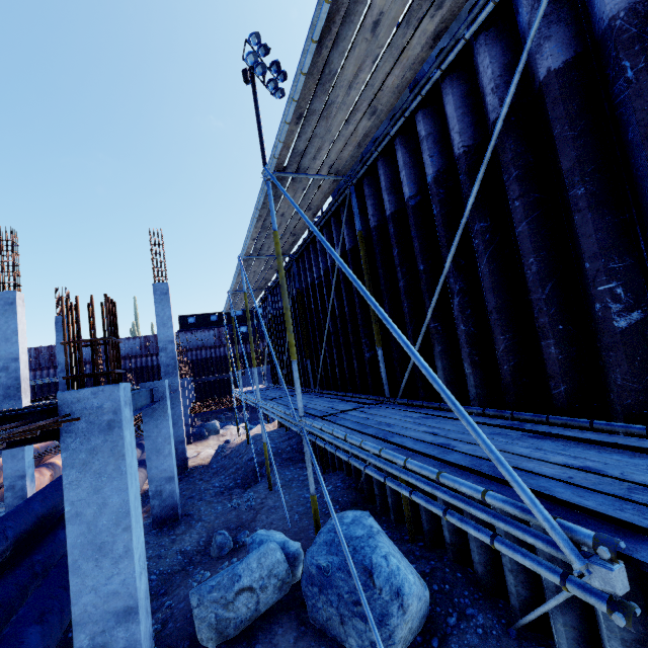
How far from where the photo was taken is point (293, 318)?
10.5 metres

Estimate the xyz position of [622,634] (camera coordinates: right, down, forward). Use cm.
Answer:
(242, 252, 263)

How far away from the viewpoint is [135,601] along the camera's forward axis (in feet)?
11.7

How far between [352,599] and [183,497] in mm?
8868

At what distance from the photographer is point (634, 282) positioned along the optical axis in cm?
239

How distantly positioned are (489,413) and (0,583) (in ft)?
25.5

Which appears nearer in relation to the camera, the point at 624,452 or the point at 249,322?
the point at 624,452

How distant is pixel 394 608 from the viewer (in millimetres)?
3289

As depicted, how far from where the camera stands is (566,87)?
2602mm

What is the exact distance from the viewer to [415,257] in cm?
473

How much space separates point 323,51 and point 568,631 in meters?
6.14

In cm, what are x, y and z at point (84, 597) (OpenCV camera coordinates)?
(-254, 290, 344)

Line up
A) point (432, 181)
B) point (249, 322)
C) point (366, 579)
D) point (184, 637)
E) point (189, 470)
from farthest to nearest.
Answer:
1. point (189, 470)
2. point (249, 322)
3. point (184, 637)
4. point (432, 181)
5. point (366, 579)

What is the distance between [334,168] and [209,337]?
1460 inches

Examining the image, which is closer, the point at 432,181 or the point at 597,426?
the point at 597,426

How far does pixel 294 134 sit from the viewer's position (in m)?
4.46

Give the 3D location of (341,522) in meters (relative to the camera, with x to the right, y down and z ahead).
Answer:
(0.24, 2.71, 4.41)

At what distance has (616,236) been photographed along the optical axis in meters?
2.44

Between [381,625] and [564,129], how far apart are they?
4842 millimetres

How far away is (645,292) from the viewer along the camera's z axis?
236 cm

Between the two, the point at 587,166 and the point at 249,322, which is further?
the point at 249,322

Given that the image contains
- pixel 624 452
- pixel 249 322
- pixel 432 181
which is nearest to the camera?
pixel 624 452

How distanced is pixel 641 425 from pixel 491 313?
59.2 inches
